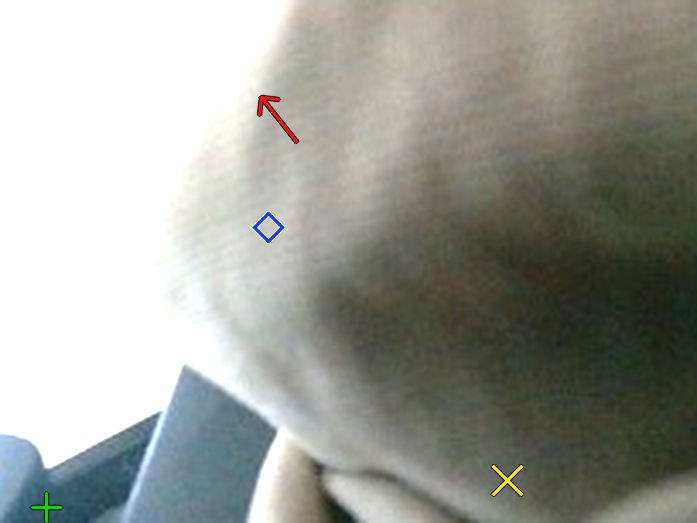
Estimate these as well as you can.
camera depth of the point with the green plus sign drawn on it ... 75 mm
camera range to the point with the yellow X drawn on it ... 61 mm
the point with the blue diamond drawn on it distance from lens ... 62 mm
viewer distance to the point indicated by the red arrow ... 62 mm
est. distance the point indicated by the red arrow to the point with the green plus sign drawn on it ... 44 mm
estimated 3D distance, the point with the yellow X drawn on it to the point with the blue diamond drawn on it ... 29 mm
